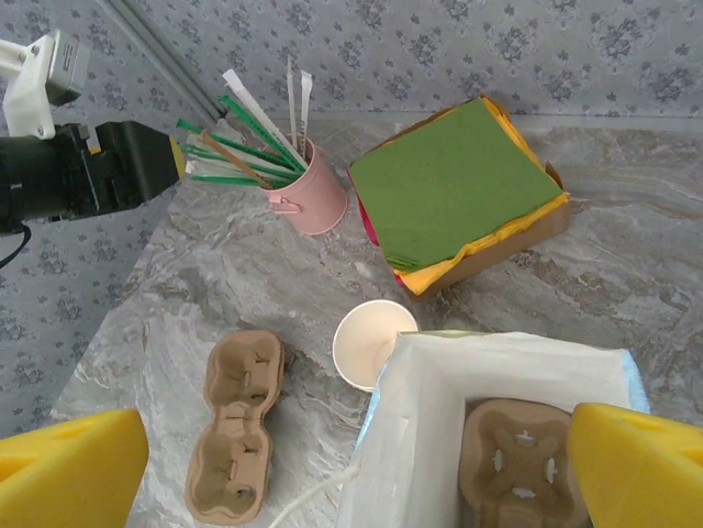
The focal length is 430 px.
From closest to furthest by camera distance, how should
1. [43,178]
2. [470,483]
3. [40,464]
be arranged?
[40,464], [43,178], [470,483]

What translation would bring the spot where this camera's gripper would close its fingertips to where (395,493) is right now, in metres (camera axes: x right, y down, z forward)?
(0.024, 0.100, 0.159)

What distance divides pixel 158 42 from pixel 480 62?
22.18 inches

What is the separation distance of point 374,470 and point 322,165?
0.414m

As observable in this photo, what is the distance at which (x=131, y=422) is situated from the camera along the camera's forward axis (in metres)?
0.089

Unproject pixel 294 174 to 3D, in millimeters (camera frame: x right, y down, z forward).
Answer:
(-79, -123, 587)

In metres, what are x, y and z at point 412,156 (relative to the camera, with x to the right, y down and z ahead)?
(0.077, -0.139, 0.555)

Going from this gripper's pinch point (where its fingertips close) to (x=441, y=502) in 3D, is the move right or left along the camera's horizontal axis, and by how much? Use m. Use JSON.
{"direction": "right", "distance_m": 0.071}

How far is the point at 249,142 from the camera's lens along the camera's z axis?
0.799 m

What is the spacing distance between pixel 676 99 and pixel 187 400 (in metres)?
0.730

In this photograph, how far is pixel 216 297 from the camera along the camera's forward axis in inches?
25.82

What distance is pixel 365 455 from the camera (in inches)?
8.81

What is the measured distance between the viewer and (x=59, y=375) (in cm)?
73.7

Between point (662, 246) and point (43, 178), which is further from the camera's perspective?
point (662, 246)

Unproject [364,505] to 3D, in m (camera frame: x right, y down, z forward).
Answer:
(0.006, 0.126, 0.223)

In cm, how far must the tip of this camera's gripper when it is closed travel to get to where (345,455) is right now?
42.5

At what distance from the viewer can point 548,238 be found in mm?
500

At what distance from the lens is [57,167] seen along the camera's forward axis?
288mm

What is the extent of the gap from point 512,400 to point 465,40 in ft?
1.433

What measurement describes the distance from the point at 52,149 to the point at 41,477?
0.296m

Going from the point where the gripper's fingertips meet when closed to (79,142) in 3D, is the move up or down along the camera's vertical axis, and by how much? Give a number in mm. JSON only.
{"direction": "up", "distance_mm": 118}

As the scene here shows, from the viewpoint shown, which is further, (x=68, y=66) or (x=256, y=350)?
(x=256, y=350)

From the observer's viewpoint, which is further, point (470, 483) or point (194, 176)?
point (194, 176)

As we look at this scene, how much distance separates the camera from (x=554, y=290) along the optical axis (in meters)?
0.473

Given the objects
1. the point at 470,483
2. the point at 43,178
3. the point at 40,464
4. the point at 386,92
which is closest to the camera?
the point at 40,464

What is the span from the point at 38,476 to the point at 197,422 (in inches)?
22.03

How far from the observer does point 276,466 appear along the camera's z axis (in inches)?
19.80
